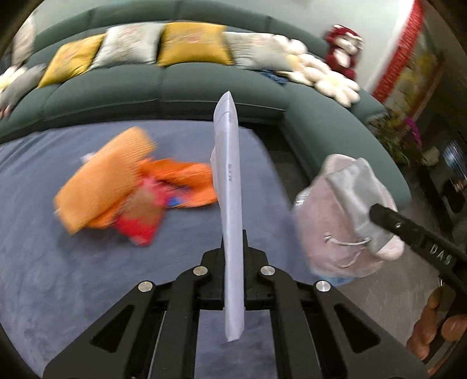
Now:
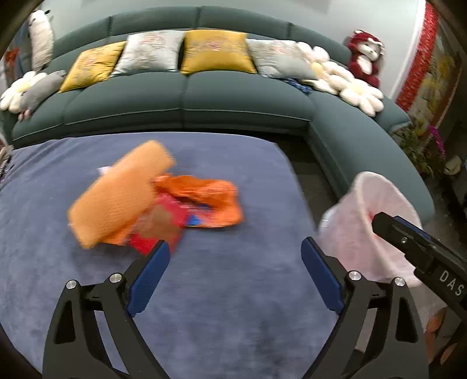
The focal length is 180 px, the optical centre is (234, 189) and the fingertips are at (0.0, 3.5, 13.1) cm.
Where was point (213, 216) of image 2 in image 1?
[193, 196]
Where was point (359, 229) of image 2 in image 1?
[332, 205]
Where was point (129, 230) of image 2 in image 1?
[113, 213]
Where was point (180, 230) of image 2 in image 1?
[161, 211]
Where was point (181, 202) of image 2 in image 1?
[162, 185]
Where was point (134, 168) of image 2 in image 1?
[116, 153]
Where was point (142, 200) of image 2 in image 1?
[125, 184]
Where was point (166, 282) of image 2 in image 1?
[151, 262]
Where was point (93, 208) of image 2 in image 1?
[79, 192]
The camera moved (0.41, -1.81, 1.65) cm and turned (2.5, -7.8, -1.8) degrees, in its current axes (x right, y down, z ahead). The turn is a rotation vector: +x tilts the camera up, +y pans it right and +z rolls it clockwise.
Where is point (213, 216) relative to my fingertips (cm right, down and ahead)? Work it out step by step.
Same point in image 1: (193, 196)
Lens distortion: small
Without the rotation = (193, 196) rotated by (-2.5, 7.8, 1.8) degrees = (218, 203)
Disparity in y = 203 - 216 = -13 px
Pixels from centre = 203 - 189 = 14 px
Depth = (focal length * move down - pixels from centre * move ahead) / disparity = (180 * (-1.81) - 14 * 1.65) / (-13) = (-325.8 - 23.1) / (-13) = -348.9 / (-13) = 26.8 cm
Right of the camera = (x - centre x) * depth / focal length = (213 - 234) * 26.8 / 180 = -3.1 cm
Down from the camera = (y - centre y) * depth / focal length = (216 - 189) * 26.8 / 180 = 4.0 cm
From the fingertips = (right, down, depth) - fingertips = (-3.1, 4.0, 26.8) - (0.0, 3.5, 13.1) = (-3.1, 0.5, 13.7) cm
Would the fingertips close on that exact spot? no
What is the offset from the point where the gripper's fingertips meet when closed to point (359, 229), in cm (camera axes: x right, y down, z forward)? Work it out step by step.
Same point in image 1: (332, 205)
Lens distortion: too large to triangulate
Estimated depth ~ 21.1 cm
Right of the camera ~ 18.2 cm
Down from the camera ~ 5.8 cm
From the fingertips = (right, down, depth) - fingertips = (18.2, 5.8, 21.1) - (0.0, 3.5, 13.1) = (18.2, 2.3, 8.0) cm
Would the fingertips close on that exact spot? no
